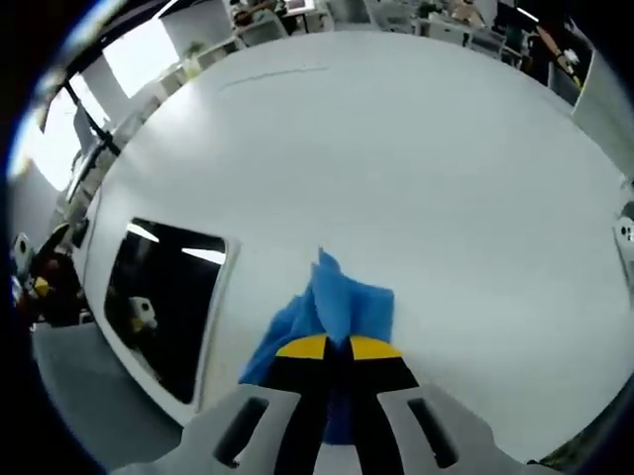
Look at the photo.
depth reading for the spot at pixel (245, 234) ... 17 centimeters
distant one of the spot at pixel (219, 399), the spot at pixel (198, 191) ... the spot at pixel (198, 191)
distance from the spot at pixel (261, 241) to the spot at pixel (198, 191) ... 12 centimeters
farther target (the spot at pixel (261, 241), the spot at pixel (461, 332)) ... the spot at pixel (261, 241)
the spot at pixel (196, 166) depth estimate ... 22 centimeters
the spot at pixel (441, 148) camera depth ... 18 centimeters
